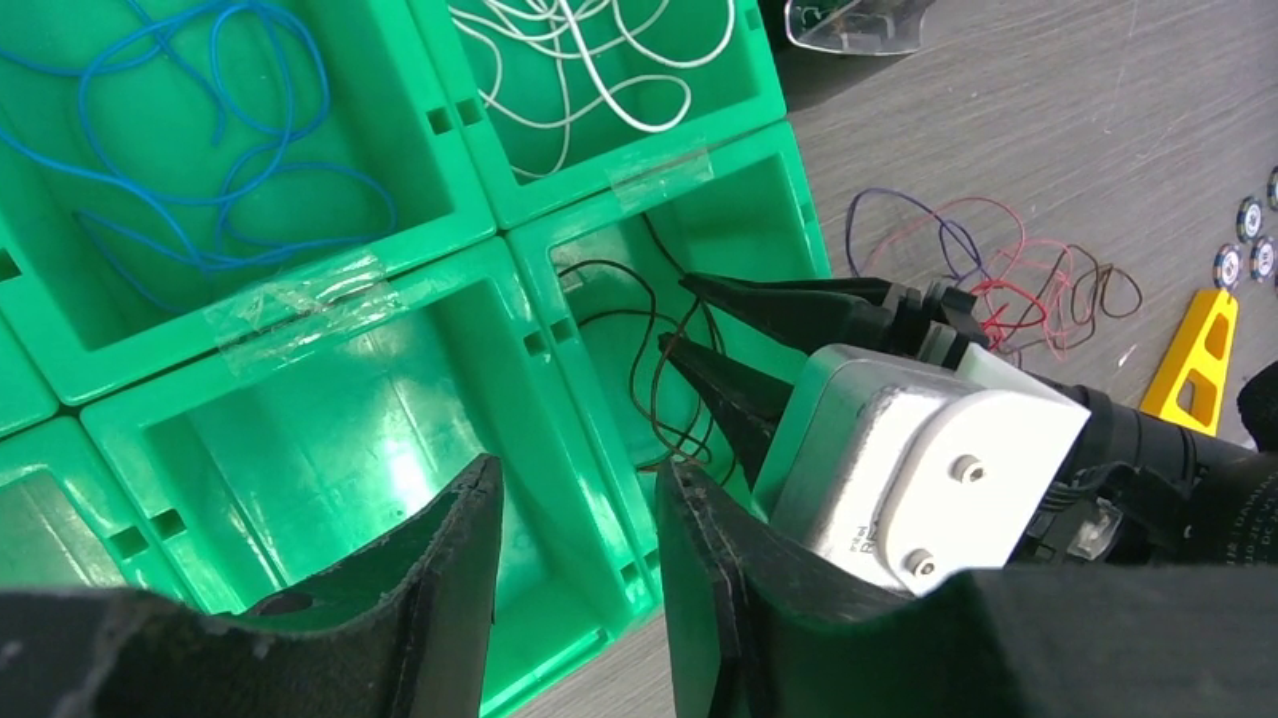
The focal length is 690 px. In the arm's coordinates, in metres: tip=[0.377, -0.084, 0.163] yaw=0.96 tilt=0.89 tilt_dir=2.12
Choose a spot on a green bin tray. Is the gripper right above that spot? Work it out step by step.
Green bin tray: at (294, 453)
Spot straight below the gripper: (430, 402)
Gap right in the image ≈ -0.051 m
Gap up in the image ≈ -0.018 m
Image right, in the arm's axes = (cos(yaw), sin(yaw)) = (cos(0.96), sin(0.96)) = (0.574, 0.819)
Image up, in the arm's axes = (-sin(yaw), cos(yaw)) = (-0.819, 0.574)
Move = gap right × image right + gap up × image up = -0.051 × (0.574, 0.819) + (-0.018) × (-0.819, 0.574) = (-0.015, -0.052) m
Goal = tip + move = (0.377, -0.084) + (-0.015, -0.052) = (0.362, -0.136) m
Distance to move = √((-0.015)² + (-0.052)²) = 0.054 m
Lined up (within 0.02 m)? 0.054 ≥ 0.02, so no
